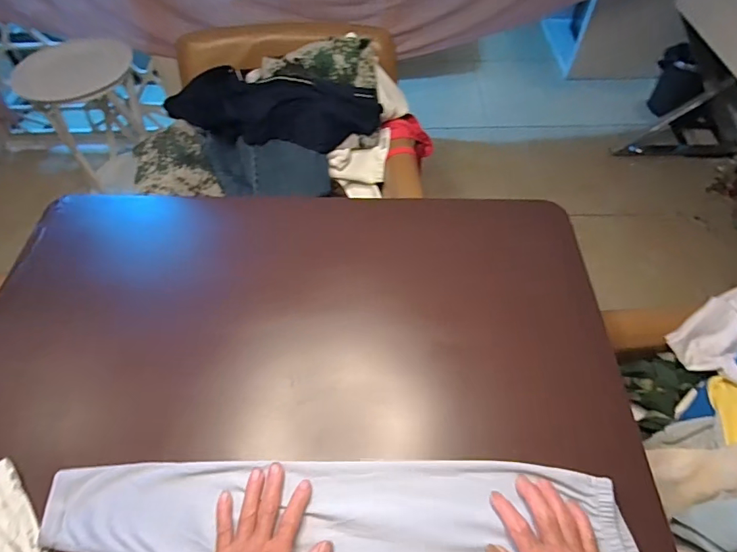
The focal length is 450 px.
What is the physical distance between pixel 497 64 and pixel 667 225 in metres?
1.210

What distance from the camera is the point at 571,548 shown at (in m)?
0.493

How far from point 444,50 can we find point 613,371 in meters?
2.153

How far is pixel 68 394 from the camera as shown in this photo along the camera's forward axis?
0.739 meters

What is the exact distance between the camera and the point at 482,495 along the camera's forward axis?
0.546 metres

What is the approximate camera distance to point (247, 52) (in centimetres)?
123.3

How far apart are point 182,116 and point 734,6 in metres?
1.665

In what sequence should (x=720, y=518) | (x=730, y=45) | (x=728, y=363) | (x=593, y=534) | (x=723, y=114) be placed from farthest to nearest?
(x=723, y=114) → (x=730, y=45) → (x=728, y=363) → (x=720, y=518) → (x=593, y=534)

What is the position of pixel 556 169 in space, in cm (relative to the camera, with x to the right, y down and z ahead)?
(96.3, -54.9, 235.6)

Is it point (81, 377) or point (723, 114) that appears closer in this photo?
point (81, 377)

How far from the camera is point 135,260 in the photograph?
850 millimetres

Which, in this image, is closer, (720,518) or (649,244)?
(720,518)

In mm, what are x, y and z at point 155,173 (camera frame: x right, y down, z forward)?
(-535, -259, 1108)

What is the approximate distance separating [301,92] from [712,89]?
1.905 meters

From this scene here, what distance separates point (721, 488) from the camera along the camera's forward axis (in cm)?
69.6

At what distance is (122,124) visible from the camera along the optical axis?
80.09 inches

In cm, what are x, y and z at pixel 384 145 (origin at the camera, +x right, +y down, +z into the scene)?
(4.0, -34.6, 119.1)

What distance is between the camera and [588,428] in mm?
641

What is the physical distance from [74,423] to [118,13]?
1797mm

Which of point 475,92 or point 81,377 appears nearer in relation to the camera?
point 81,377

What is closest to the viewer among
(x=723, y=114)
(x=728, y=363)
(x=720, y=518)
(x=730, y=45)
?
(x=720, y=518)

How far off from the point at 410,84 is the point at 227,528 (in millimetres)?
2291

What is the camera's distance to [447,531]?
1.716 ft
